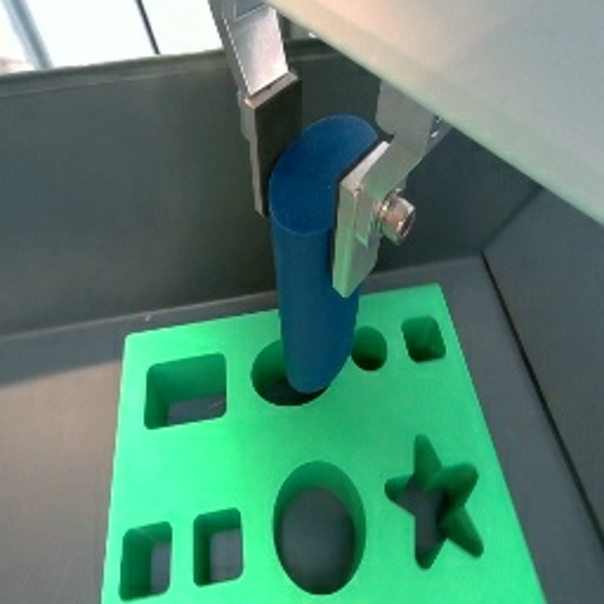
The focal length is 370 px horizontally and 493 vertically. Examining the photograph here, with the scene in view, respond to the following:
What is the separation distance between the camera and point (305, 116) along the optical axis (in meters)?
0.263

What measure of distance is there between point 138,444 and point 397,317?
0.601 ft

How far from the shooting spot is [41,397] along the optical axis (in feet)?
0.947

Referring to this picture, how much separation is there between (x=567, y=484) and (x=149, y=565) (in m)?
0.289

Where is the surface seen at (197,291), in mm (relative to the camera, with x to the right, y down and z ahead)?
(-85, -7, 319)

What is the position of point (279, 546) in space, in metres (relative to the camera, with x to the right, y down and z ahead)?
(-0.010, 0.121, 0.242)

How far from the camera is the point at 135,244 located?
290mm

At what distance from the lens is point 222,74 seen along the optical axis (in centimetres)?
24.2

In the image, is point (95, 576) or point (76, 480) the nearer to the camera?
point (95, 576)

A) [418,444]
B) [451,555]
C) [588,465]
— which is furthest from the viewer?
[588,465]

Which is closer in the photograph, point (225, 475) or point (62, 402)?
point (225, 475)

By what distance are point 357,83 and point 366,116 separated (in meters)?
0.020

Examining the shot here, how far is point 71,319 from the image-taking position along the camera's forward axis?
31.4cm

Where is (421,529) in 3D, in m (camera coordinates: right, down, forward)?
(0.085, 0.116, 0.248)

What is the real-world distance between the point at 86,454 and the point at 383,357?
225mm

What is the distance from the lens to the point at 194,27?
1.733 ft

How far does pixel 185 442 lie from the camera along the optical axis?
0.738 ft

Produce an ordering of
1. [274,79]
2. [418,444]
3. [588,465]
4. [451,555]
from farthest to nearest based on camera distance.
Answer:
[588,465], [418,444], [451,555], [274,79]

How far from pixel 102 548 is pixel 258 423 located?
127 millimetres

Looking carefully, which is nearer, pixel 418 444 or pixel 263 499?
pixel 263 499

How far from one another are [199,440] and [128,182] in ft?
0.488

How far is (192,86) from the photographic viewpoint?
9.54 inches

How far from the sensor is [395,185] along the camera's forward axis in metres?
0.109
